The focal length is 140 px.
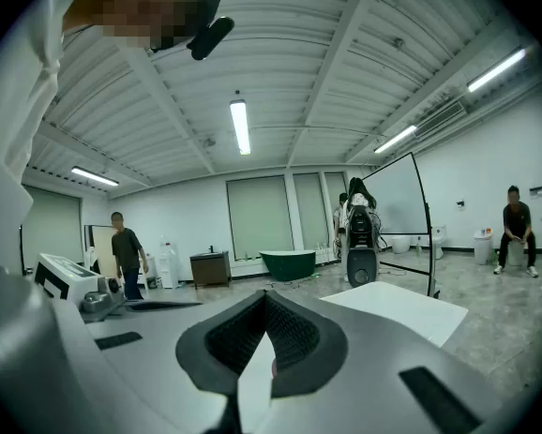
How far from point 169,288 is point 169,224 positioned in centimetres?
185.2

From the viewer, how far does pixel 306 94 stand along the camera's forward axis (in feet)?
6.038

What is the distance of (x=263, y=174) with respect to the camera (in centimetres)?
400.1

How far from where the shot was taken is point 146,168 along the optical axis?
293.2 centimetres

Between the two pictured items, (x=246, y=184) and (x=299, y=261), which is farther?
(x=246, y=184)

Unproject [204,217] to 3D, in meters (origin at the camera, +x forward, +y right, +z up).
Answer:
(3.783, -1.877, -0.026)

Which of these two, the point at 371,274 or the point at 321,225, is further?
the point at 321,225

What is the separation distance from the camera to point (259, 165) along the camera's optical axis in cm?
375.6

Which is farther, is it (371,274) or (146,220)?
(146,220)

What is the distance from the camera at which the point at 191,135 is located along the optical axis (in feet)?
7.337

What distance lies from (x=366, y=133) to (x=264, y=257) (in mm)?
3733

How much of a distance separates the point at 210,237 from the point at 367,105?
4.783m

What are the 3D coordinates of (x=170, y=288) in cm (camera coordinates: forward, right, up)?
(313.2, -275.9, -197.7)

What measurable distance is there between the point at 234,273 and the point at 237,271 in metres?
0.098

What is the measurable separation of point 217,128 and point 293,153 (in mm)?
1830

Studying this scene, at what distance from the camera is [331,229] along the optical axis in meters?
4.172

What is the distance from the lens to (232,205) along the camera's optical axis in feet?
12.855

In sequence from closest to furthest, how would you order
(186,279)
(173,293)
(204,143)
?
(204,143)
(173,293)
(186,279)

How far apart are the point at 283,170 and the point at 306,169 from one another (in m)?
0.706

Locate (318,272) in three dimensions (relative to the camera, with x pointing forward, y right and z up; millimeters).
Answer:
(3578, 1278, -1481)

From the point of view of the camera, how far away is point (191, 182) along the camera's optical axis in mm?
3813

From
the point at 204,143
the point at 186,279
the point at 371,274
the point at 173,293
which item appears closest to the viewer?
the point at 371,274

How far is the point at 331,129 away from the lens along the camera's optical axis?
8.899 feet
